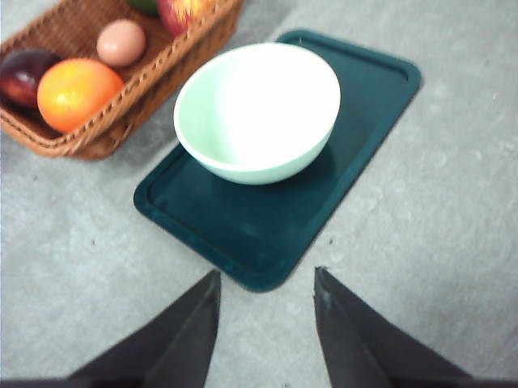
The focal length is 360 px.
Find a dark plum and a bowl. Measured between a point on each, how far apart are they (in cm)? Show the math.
Dark plum: pixel (24, 73), depth ~ 35.2 cm
Bowl: pixel (256, 108), depth ~ 34.7 cm
Gap in the image plane ~ 22.6 cm
Depth gap = 35.2 - 34.7 = 0.5 cm
Distance = sqrt(gap in the image plane**2 + depth gap**2) = sqrt(22.6**2 + 0.5**2) = 22.6 cm
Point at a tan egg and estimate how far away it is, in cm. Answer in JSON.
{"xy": [122, 43], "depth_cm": 39.4}
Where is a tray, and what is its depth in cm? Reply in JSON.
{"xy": [267, 235], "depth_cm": 29.6}
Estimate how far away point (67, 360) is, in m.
0.272
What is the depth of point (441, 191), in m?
0.297
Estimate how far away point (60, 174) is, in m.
0.370
